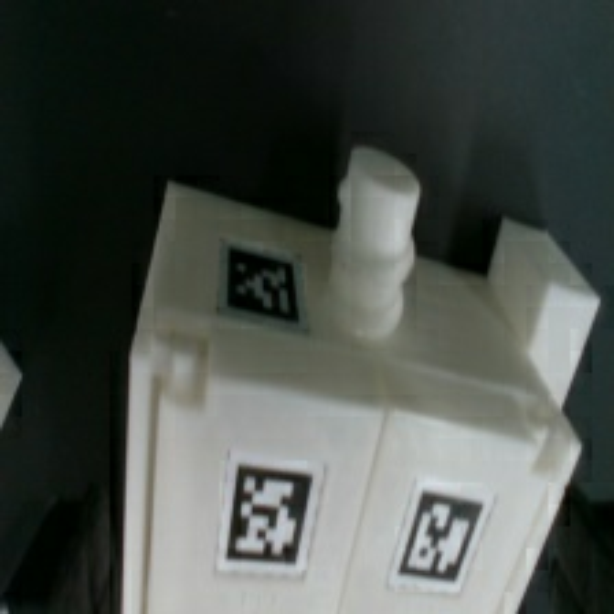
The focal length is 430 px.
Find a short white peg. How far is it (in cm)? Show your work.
Pixel: (376, 234)
Opposite edges: (336, 239), (415, 247)
Span in the image = √((415 - 336)² + (247 - 239)²) = 79 px
Real span ≈ 2.3 cm
Depth = focal length × real span / span in the image = 430 × 2.3 / 79 = 12.5 cm
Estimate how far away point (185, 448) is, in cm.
10.6
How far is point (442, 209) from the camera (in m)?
0.163
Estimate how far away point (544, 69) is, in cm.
15.2
